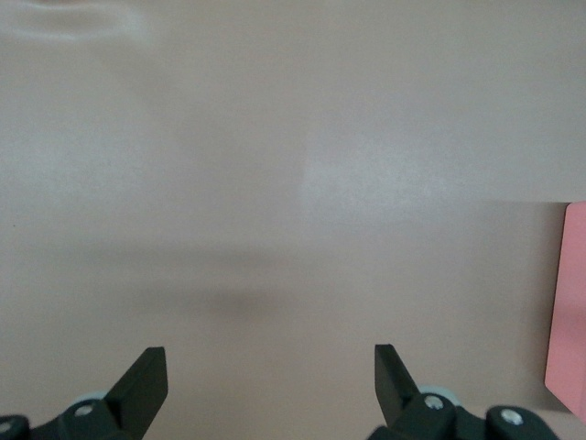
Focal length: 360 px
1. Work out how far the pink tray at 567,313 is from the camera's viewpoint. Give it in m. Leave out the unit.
0.528
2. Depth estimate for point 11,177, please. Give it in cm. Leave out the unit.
61.4
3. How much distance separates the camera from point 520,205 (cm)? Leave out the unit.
56.3
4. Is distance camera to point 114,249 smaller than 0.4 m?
no
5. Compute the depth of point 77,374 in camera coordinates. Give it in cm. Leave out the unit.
62.1
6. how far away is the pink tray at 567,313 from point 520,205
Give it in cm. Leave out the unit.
17.3
